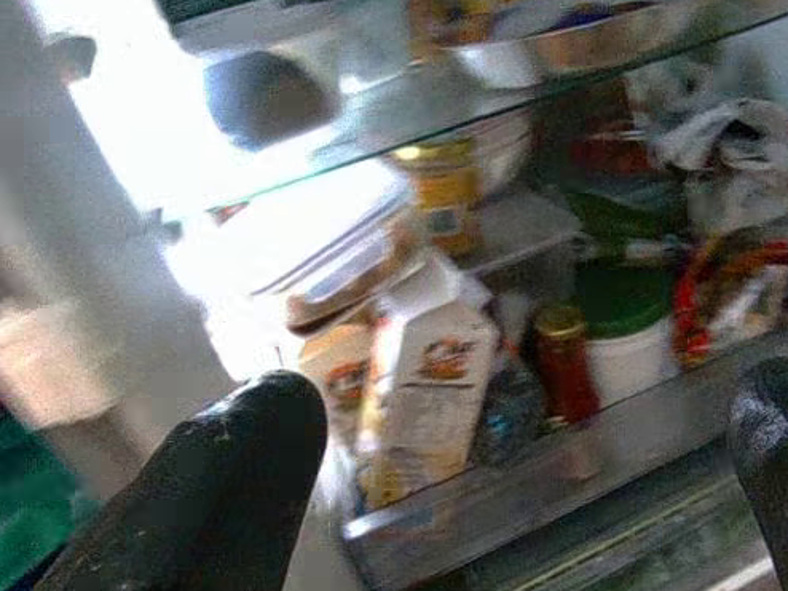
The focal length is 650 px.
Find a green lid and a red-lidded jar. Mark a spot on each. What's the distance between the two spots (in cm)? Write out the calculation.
Green lid: pixel (622, 301), depth: about 51.5 cm
Red-lidded jar: pixel (559, 323), depth: about 48.9 cm
Offset across the image: about 5.7 cm
Depth offset = 51.5 - 48.9 = 2.6 cm
Straight-line distance = sqrt(offset across the image^2 + depth offset^2) = sqrt(5.7^2 + 2.6^2) = 6.3 cm
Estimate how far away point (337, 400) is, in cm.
52.4
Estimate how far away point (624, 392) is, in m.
0.531
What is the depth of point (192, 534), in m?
0.063
